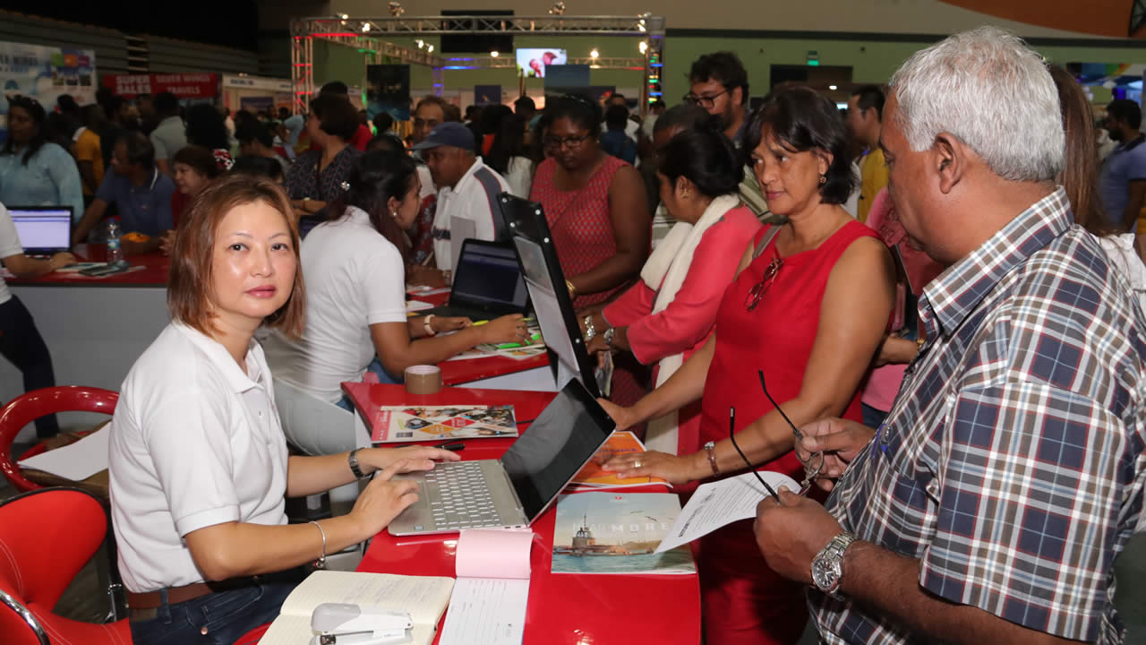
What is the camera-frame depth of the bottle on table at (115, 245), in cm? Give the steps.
Opposite edges: (112, 218), (116, 264)
Real span across the view ≈ 26.9 cm
Apparent span = √((116 − 112)² + (264 − 218)²) = 46 px
Focal length ≈ 820 px
Distance = focal length × real span ÷ apparent span = 820 × 26.9 ÷ 46 = 479.5 cm
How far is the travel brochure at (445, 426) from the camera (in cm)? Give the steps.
Opposite edges: (373, 424), (516, 422)
Real span across the view ≈ 38.0 cm
Apparent span = √((516 − 373)² + (424 − 422)²) = 143 px
Distance = focal length × real span ÷ apparent span = 820 × 38.0 ÷ 143 = 217.9 cm
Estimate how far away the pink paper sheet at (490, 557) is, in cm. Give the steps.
Opposite edges: (455, 552), (531, 554)
Real span across the view ≈ 13.0 cm
Apparent span = √((531 − 455)² + (554 − 552)²) = 76 px
Distance = focal length × real span ÷ apparent span = 820 × 13.0 ÷ 76 = 140.3 cm
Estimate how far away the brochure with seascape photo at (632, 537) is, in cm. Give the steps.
Opposite edges: (552, 553), (691, 554)
Real span across the view ≈ 26.8 cm
Apparent span = √((691 − 552)² + (554 − 553)²) = 139 px
Distance = focal length × real span ÷ apparent span = 820 × 26.8 ÷ 139 = 158.1 cm
